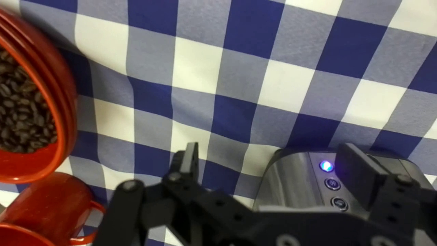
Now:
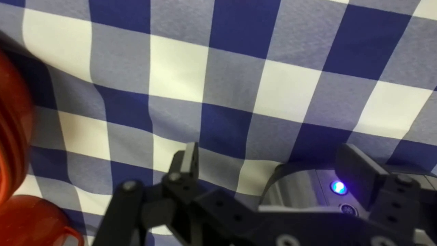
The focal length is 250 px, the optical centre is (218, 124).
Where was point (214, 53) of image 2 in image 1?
[227, 53]
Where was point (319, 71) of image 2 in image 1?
[313, 70]
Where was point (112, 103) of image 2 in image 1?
[140, 92]
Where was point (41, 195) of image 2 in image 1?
[72, 172]
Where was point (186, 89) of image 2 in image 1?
[203, 82]
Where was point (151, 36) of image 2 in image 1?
[176, 38]
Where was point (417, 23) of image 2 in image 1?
[392, 33]
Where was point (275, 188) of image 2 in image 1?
[273, 167]
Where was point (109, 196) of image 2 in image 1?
[131, 174]
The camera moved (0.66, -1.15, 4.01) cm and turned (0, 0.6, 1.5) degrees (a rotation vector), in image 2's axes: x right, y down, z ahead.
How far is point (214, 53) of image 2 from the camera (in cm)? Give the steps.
Same point in image 1: (227, 53)
Lens distortion: small
Corrected for the turn = (227, 53) rotated by (0, -0.6, -1.5) degrees = (223, 53)
Shift in x = 223 - 214 = 9 px, too small to triangulate
Depth ≈ 17.8 cm
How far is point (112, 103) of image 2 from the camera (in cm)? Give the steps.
Same point in image 1: (140, 92)
Lens distortion: small
Corrected for the turn = (140, 92) rotated by (0, -0.6, -1.5) degrees = (136, 94)
Shift in x = 136 - 112 = 24 px
Pixels from centre = 136 - 218 = -82 px
Depth = (focal length · move right - pixels from centre · move ahead) / shift = (250 · 0.66 - (-82) · 4.01) / 24 = (165 - (-328.82)) / 24 = 493.82 / 24 = 20.6 cm
